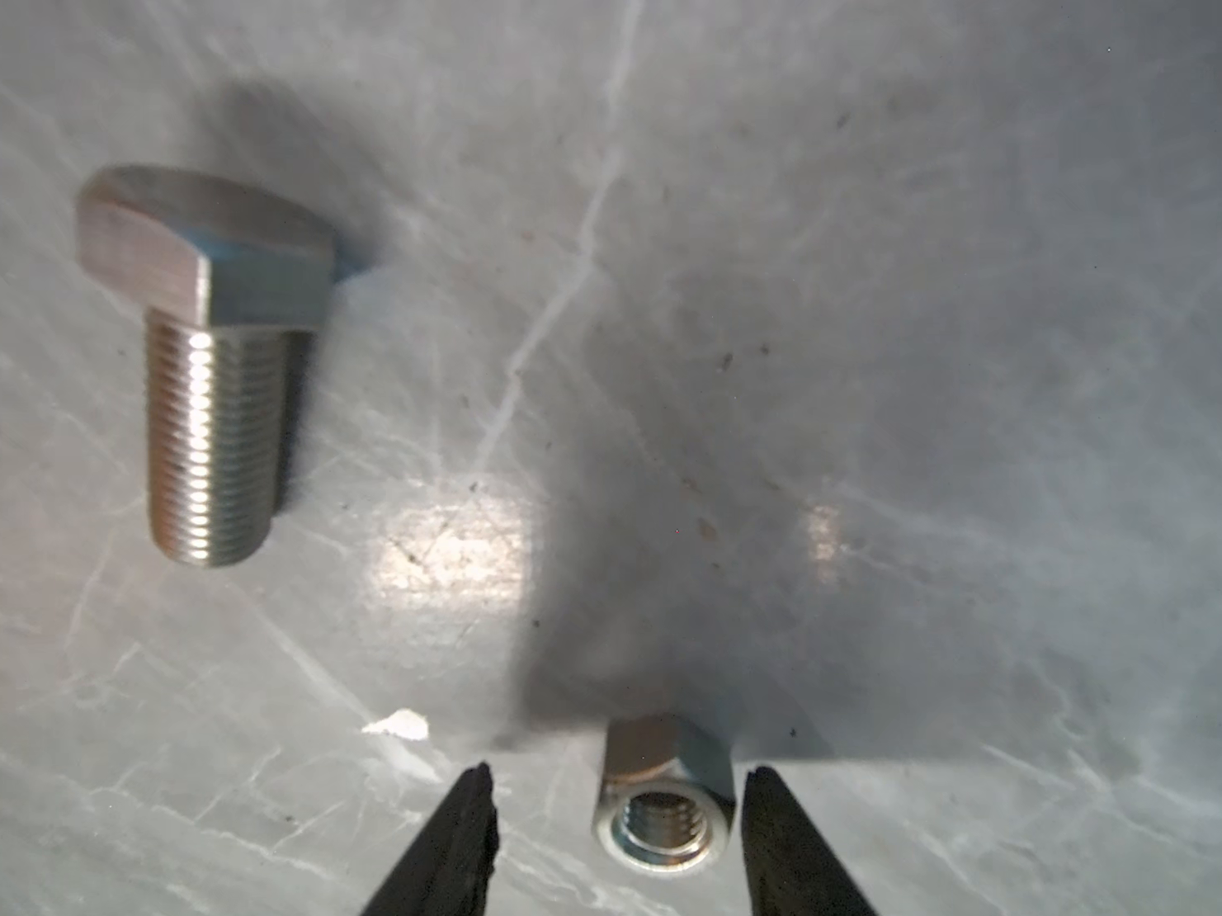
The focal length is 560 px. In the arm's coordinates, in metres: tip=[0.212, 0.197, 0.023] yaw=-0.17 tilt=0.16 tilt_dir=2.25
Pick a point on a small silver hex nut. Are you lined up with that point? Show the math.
Small silver hex nut: at (657, 810)
Spot straight below the gripper: (613, 792)
Gap right in the image ≈ 0.007 m
Gap up in the image ≈ -0.008 m
Image right, in the arm's axes = (cos(yaw), sin(yaw)) = (cos(-0.17), sin(-0.17)) = (0.986, -0.169)
Image up, in the arm's axes = (-sin(yaw), cos(yaw)) = (0.169, 0.986)
Move = gap right * image right + gap up * image up = 0.007 * (0.986, -0.169) + (-0.008) * (0.169, 0.986) = (0.006, -0.009) m
Target = tip + move = (0.212, 0.197) + (0.006, -0.009) = (0.218, 0.188) m
Distance to move = sqrt(0.006^2 + (-0.009)^2) = 0.011 m
Lined up (within 0.02 m)? 0.011 < 0.02, so yes
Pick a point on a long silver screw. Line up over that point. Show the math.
Long silver screw: at (213, 370)
Spot straight below the gripper: (613, 792)
Gap right in the image ≈ -0.049 m
Gap up in the image ≈ 0.068 m
Image right, in the arm's axes = (cos(yaw), sin(yaw)) = (cos(-0.17), sin(-0.17)) = (0.986, -0.169)
Image up, in the arm's axes = (-sin(yaw), cos(yaw)) = (0.169, 0.986)
Move = gap right * image right + gap up * image up = -0.049 * (0.986, -0.169) + 0.068 * (0.169, 0.986) = (-0.037, 0.075) m
Target = tip + move = (0.212, 0.197) + (-0.037, 0.075) = (0.175, 0.272) m
Distance to move = sqrt((-0.037)^2 + 0.075^2) = 0.084 m
Lined up already (within 0.02 m)? 0.084 >= 0.02, so no
